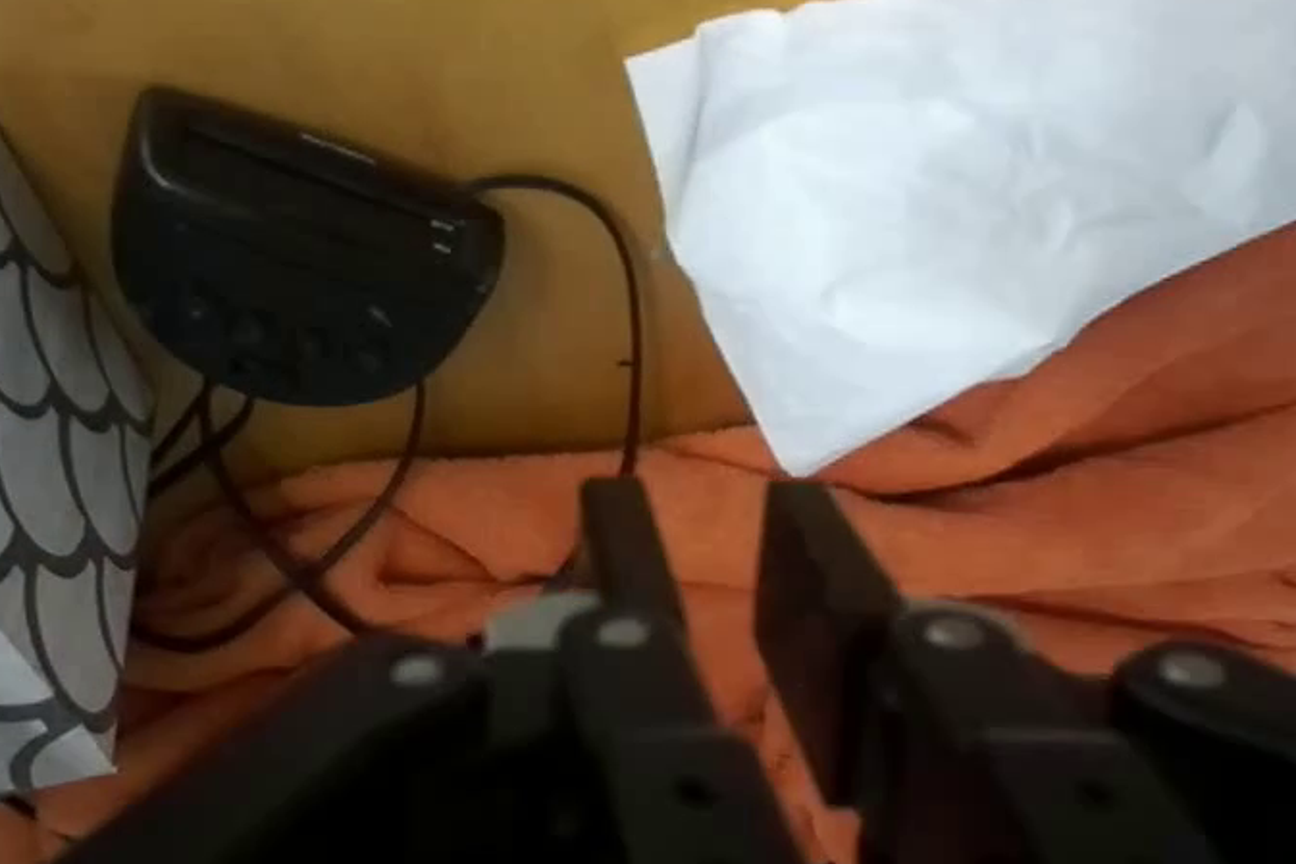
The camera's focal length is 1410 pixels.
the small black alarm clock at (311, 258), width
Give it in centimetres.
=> Roughly 9.3 cm.
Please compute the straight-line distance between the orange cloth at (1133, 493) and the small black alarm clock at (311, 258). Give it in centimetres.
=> Roughly 26.3 cm.
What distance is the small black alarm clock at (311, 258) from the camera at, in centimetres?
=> Roughly 34.6 cm.
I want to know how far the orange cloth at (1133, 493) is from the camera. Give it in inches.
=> Roughly 16.9 in.
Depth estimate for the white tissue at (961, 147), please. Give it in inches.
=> Roughly 14.3 in.
